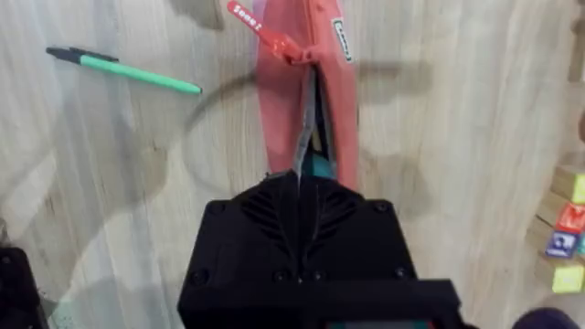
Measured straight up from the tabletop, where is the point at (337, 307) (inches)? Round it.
11
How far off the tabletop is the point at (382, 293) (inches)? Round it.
10
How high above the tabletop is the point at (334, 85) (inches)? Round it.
3
